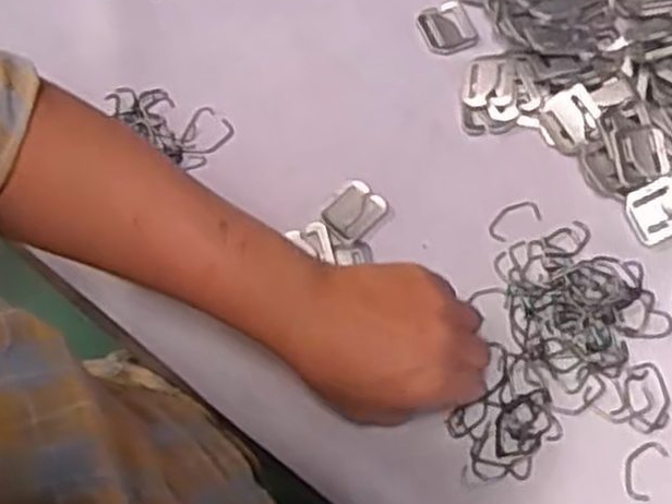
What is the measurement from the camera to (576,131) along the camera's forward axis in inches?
22.02

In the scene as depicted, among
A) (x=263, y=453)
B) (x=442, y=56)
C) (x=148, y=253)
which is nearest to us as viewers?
(x=148, y=253)

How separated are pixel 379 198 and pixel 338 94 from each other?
0.290 ft

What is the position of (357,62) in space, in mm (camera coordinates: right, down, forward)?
(15, -133, 602)

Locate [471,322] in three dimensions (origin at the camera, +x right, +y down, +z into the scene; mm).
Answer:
(75, 38, 482)

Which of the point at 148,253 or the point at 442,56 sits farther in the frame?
the point at 442,56

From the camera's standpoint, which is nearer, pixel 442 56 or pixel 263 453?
pixel 263 453

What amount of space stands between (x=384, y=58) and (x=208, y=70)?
0.402 ft

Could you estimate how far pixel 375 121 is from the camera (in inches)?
23.04

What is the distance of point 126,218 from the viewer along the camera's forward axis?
1.371 feet

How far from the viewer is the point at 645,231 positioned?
542 mm

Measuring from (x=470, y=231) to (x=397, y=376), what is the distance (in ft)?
0.472

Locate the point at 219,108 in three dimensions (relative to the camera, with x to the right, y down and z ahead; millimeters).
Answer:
(-79, -98, 589)

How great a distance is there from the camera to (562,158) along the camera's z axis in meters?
0.563

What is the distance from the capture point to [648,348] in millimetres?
521

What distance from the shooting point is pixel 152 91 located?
0.592 m

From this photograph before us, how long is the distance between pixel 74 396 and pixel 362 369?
162 millimetres

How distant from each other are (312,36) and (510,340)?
0.253 metres

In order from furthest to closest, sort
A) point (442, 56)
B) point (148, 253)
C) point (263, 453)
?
point (442, 56) → point (263, 453) → point (148, 253)

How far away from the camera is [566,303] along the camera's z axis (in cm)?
52.9

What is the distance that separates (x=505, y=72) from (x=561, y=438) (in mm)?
238

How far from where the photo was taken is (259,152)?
1.896ft
